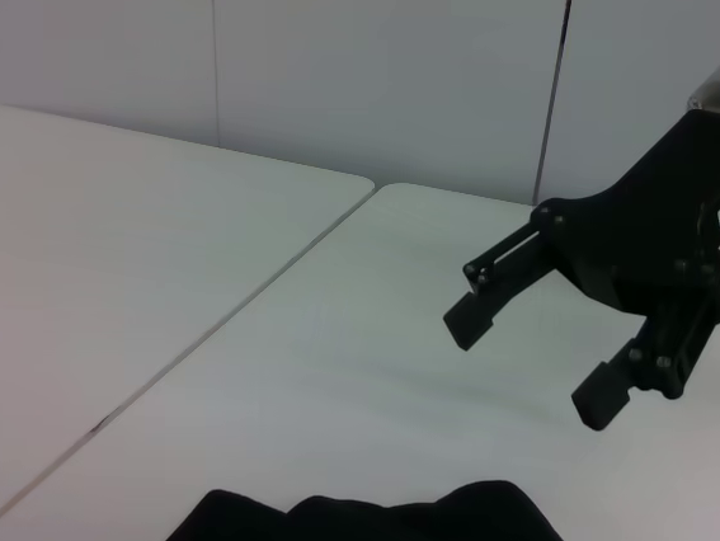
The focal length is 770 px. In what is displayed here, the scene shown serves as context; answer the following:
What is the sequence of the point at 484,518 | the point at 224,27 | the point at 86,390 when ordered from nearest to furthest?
the point at 484,518, the point at 86,390, the point at 224,27

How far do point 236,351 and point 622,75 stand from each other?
1.464ft

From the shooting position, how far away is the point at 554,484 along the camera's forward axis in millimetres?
424

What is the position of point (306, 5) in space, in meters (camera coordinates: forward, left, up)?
(0.797, 0.055, 0.272)

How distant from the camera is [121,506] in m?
0.392

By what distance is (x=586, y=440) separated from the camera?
0.460m

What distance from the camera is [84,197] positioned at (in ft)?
2.414

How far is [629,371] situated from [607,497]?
0.118m

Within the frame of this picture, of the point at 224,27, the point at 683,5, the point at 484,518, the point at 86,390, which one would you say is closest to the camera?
the point at 484,518

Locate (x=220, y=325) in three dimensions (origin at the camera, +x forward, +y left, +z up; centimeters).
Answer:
(55.0, 9.9, -3.9)

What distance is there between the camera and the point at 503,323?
0.575 metres

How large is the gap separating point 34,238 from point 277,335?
25.2 cm

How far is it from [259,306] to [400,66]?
1.114ft

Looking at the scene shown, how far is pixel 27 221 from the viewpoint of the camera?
67.9 cm

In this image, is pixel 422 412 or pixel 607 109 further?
pixel 607 109

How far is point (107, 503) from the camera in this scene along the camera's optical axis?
39.3cm

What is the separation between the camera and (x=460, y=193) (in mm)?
804

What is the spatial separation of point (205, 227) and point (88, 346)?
0.664 feet

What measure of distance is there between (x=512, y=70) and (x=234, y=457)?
49.0cm

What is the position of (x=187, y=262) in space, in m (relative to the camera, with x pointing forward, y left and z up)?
(0.629, 0.140, 0.007)

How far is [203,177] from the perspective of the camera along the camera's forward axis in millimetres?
803

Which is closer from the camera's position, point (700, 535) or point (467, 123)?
point (700, 535)

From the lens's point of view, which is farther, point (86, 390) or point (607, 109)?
point (607, 109)
